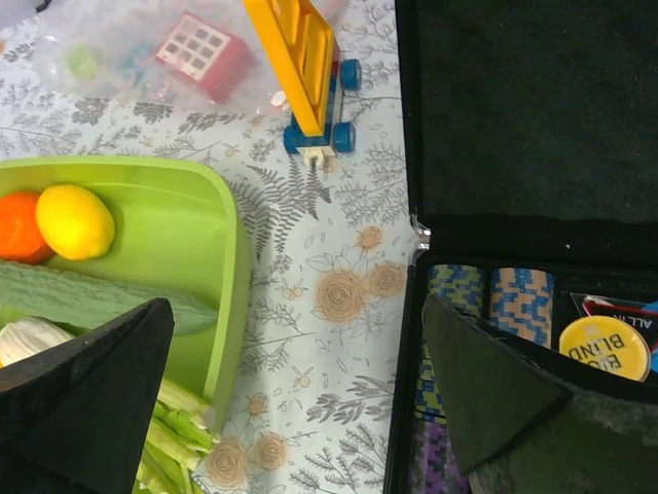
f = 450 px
Camera distance of pixel x=543, y=430 (cm)? Answer: roughly 7.9 cm
Camera distance of pixel x=231, y=101 (cm)? Answer: roughly 46.5 cm
Camera distance of pixel x=37, y=116 (cm)? Answer: roughly 54.6 cm
